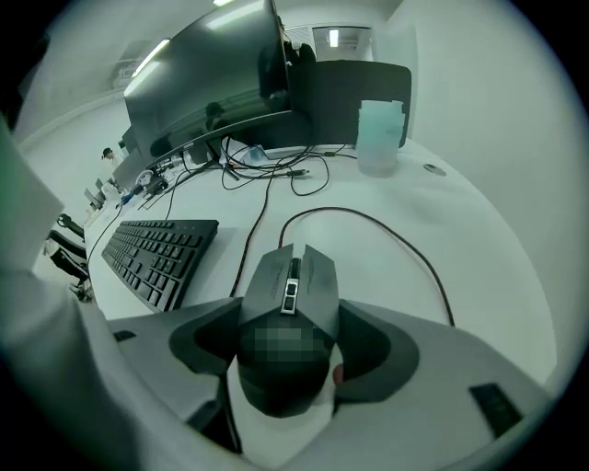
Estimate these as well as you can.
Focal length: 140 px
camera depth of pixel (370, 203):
7.4 inches
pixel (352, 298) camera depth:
4.3 inches
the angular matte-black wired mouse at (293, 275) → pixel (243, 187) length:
9.2 inches
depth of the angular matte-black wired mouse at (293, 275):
4.4 inches
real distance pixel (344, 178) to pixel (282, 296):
9.3 inches
